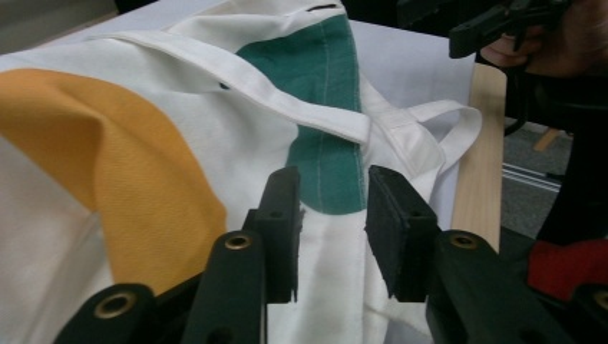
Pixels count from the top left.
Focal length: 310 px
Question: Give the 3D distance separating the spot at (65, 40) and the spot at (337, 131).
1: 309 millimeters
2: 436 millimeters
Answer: 2

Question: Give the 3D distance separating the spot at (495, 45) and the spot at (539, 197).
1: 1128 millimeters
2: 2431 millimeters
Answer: 1

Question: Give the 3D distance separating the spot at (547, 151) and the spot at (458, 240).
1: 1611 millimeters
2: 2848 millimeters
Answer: 1

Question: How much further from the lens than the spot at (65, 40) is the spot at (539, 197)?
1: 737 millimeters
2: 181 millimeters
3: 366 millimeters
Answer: 1

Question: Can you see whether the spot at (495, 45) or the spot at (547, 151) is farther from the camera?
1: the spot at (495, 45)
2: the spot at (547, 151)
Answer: 2

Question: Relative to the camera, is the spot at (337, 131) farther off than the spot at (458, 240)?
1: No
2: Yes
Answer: 2

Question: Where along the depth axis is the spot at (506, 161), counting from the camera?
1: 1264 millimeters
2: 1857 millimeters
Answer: 1

